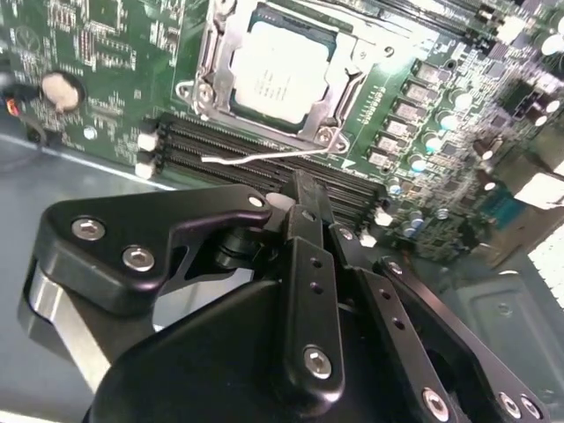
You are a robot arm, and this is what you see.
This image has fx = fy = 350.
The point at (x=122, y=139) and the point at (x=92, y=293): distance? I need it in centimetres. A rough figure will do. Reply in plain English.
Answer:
The distance from the point at (x=122, y=139) to the point at (x=92, y=293) is 18 centimeters.
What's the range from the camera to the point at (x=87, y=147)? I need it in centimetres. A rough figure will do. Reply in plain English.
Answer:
Seen from the camera, the point at (x=87, y=147) lies at a depth of 22 centimeters.
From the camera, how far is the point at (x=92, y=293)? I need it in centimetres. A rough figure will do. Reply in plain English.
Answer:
The z-distance from the camera to the point at (x=92, y=293) is 7 centimeters.
